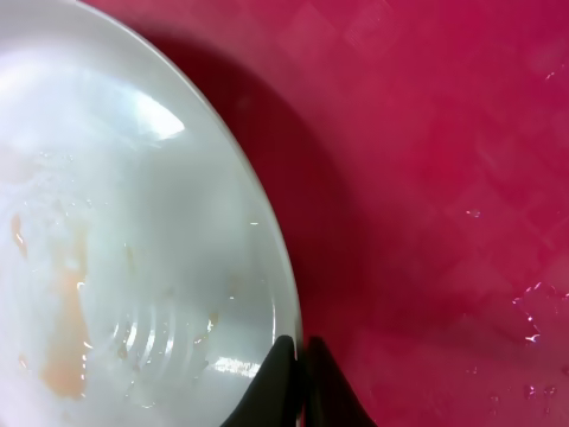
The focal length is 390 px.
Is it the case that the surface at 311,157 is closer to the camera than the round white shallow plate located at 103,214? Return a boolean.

true

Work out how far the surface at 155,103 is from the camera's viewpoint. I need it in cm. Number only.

11.1

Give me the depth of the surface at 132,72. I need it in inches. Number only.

4.4

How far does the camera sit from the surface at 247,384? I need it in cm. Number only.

11.6

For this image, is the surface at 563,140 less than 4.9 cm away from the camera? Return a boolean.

false

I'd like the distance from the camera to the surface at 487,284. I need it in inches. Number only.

3.7

